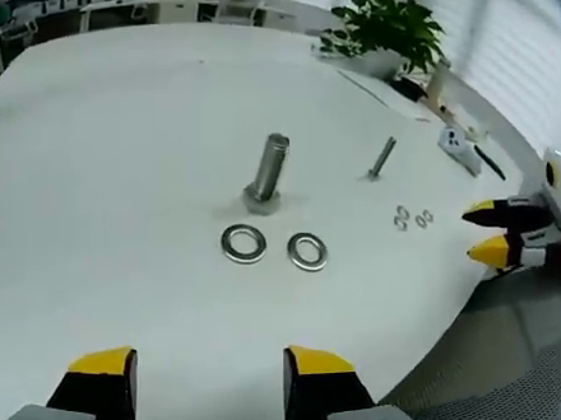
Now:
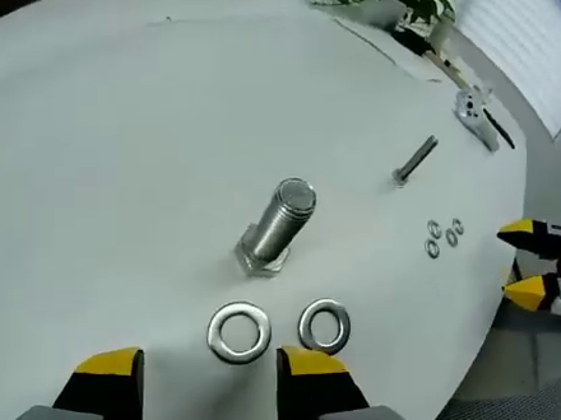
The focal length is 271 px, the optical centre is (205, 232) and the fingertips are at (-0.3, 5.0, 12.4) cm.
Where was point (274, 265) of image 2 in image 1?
[269, 204]
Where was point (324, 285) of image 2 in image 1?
[309, 224]
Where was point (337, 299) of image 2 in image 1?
[318, 235]
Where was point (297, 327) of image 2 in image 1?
[287, 245]
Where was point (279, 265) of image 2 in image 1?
[273, 204]
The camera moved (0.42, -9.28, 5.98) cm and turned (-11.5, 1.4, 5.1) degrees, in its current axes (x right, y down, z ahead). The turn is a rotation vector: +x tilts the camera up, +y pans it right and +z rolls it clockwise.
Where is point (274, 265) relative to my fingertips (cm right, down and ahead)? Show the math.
Match in image 1: (269, 204)
Lens distortion: small
With the camera's turn undone = (269, 204) rotated by (11.5, -1.4, -5.1) degrees = (259, 142)
Parallax in y = 142 - 265 = -123 px
Pixels from centre = 142 - 232 = -90 px
Depth = (focal length × move down - pixels from centre × move ahead) / parallax = (271 × (-9.28) - (-90) × 5.98) / (-123) = (-2514.88 - (-538.2)) / (-123) = -1976.68 / (-123) = 16.1 cm
Right of the camera = (x - centre x) × depth / focal length = (274 - 205) × 16.1 / 271 = 4.1 cm
Down from the camera = (y - centre y) × depth / focal length = (265 - 232) × 16.1 / 271 = 2.0 cm
From the fingertips = (right, down, depth) - fingertips = (4.1, 2.0, 16.1) - (-0.3, 5.0, 12.4) = (4.4, -3.0, 3.7) cm
If I closed now, would that point be between the fingertips? no
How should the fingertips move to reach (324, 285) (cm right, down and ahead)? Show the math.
Match in image 1: (309, 224)
Lens distortion: small
With the camera's turn undone = (309, 224) rotated by (11.5, -1.4, -5.1) degrees = (301, 160)
Parallax in y = 160 - 285 = -125 px
Pixels from centre = 160 - 232 = -72 px
Depth = (focal length × move down - pixels from centre × move ahead) / parallax = (271 × (-9.28) - (-72) × 5.98) / (-125) = (-2514.88 - (-430.56)) / (-125) = -2084.32 / (-125) = 16.7 cm
Right of the camera ≈ 8.0 cm
Down from the camera ≈ 3.6 cm
From the fingertips = (right, down, depth) - fingertips = (8.0, 3.6, 16.7) - (-0.3, 5.0, 12.4) = (8.3, -1.4, 4.3) cm
If I closed now, would that point be between the fingertips? no
